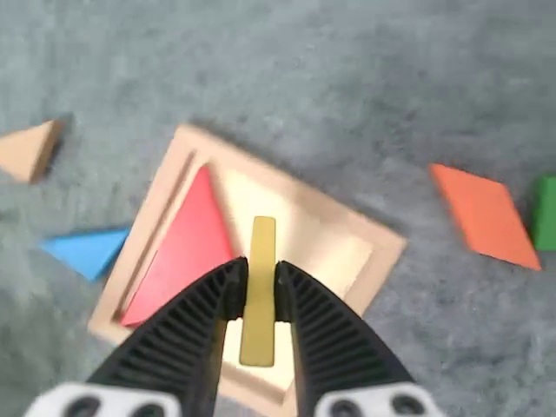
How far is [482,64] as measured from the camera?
7.31 inches

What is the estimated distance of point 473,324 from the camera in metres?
0.210

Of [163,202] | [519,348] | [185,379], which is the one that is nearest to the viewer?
[185,379]

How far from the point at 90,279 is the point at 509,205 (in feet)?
0.684

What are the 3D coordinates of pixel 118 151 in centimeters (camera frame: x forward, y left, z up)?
(19.6, 8.4, 2.9)

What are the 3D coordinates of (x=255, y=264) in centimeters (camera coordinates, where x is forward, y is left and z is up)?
(13.2, 1.0, -1.9)

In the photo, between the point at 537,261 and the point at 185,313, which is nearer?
the point at 185,313

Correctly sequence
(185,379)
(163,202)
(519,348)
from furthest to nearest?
1. (519,348)
2. (163,202)
3. (185,379)

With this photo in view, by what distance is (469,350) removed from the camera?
21.2 centimetres

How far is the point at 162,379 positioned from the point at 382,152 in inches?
5.88

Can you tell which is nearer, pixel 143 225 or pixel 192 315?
pixel 192 315

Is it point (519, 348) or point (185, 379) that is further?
point (519, 348)

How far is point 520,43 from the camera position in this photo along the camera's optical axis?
0.603 feet

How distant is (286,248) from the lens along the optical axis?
202 millimetres

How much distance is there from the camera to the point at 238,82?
189mm

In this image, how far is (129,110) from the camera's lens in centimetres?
19.2

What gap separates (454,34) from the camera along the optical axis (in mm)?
184

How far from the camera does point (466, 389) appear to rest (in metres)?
0.217

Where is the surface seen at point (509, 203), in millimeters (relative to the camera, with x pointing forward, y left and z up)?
(187, -106, 2)

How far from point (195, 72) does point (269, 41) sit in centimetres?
3.8

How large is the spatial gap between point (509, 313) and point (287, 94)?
0.162 metres

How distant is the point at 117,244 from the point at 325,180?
10.8 cm

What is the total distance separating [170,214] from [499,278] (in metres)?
0.172
